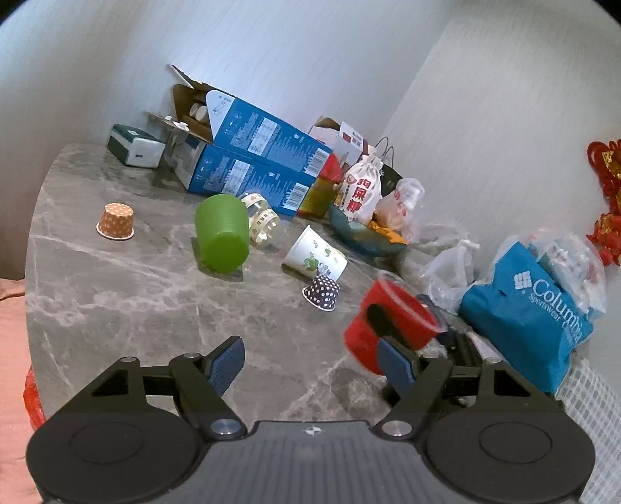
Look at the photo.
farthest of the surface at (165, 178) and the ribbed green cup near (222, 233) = surface at (165, 178)
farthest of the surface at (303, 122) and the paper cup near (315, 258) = surface at (303, 122)
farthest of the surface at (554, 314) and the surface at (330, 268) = surface at (554, 314)
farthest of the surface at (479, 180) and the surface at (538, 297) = surface at (479, 180)
